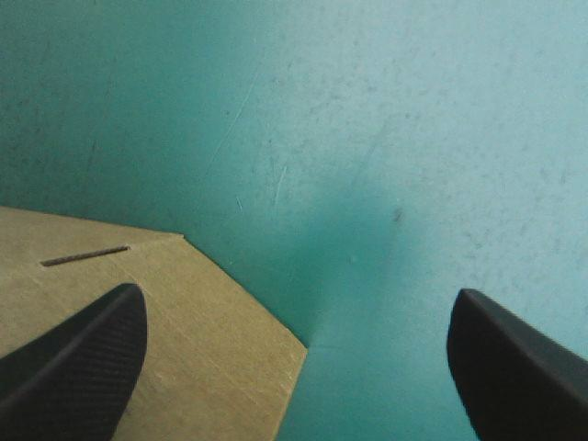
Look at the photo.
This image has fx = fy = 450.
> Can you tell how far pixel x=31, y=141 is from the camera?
29.6cm
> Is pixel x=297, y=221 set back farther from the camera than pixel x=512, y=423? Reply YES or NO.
YES
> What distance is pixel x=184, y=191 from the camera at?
28.3cm
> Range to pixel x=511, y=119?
25.6cm
